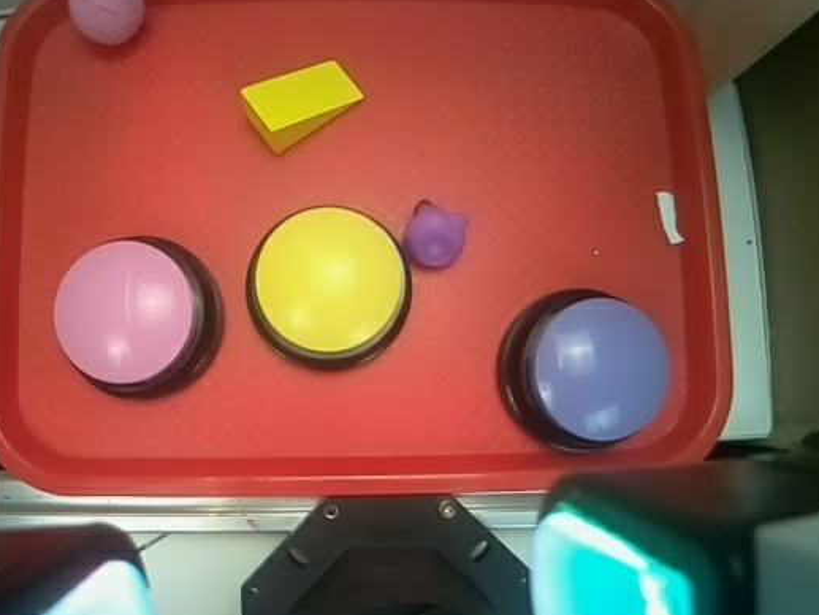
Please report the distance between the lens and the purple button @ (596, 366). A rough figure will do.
roughly 25 centimetres
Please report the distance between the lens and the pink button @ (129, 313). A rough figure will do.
roughly 25 centimetres
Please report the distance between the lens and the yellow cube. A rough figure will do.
roughly 27 centimetres
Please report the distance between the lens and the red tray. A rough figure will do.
roughly 29 centimetres
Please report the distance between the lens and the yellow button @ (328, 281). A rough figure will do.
roughly 25 centimetres
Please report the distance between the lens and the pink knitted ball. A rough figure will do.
roughly 26 centimetres
